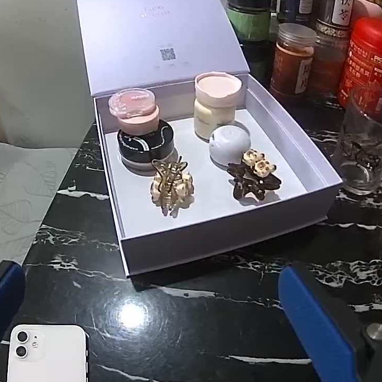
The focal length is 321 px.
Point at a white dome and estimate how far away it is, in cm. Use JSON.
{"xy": [230, 144], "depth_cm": 36.2}
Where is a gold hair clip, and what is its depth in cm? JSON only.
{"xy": [171, 188], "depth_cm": 33.4}
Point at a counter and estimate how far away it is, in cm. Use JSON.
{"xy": [216, 356], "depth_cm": 23.0}
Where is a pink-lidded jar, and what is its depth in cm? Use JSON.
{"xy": [135, 106], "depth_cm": 37.1}
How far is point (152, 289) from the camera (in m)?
0.279
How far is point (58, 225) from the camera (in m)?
0.337
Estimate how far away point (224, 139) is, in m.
0.365
